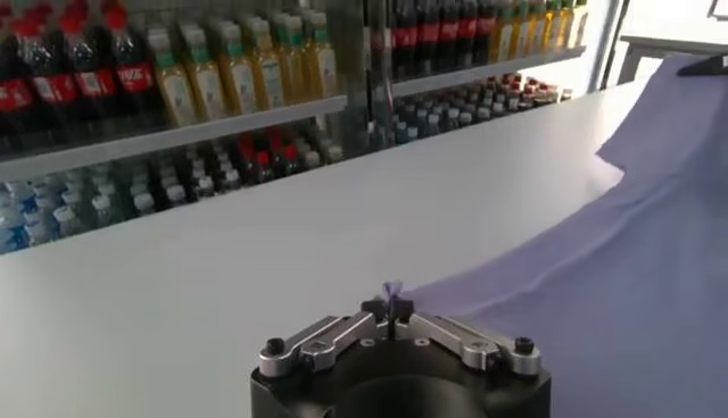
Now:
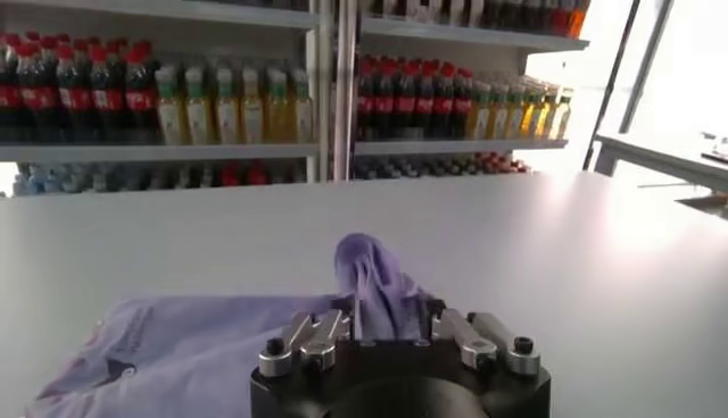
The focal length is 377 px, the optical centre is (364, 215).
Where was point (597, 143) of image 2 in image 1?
[623, 44]
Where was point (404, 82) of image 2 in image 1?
[426, 6]
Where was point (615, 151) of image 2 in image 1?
[643, 49]
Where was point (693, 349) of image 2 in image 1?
out of view
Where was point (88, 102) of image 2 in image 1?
[74, 91]
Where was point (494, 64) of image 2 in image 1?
out of view
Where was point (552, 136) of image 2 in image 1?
[570, 45]
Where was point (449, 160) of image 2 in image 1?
[464, 89]
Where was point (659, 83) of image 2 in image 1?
out of view
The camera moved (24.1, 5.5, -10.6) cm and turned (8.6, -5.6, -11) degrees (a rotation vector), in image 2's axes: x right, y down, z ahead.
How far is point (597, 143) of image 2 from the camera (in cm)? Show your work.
In image 1: (623, 44)
Lens distortion: small
With the camera's turn undone = (623, 44) rotated by (-8.6, 5.6, 11) degrees = (691, 154)
Disparity in x = 691 - 597 = 94 px
Pixels from centre = 691 - 364 = 327 px
Depth = (focal length · move right - pixels from centre · move ahead) / disparity = (377 · 24.1 - 327 · (-10.6)) / 94 = (9085.7 - (-3466.2)) / 94 = 12551.9 / 94 = 133.5 cm
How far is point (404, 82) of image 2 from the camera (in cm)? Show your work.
In image 1: (426, 6)
Lens distortion: small
With the camera's turn undone = (426, 6) rotated by (-8.6, 5.6, 11) degrees = (491, 88)
Disparity in x = 491 - 404 = 87 px
Pixels from centre = 491 - 364 = 127 px
Depth = (focal length · move right - pixels from centre · move ahead) / disparity = (377 · 24.1 - 127 · (-10.6)) / 87 = (9085.7 - (-1346.2)) / 87 = 10431.9 / 87 = 119.9 cm
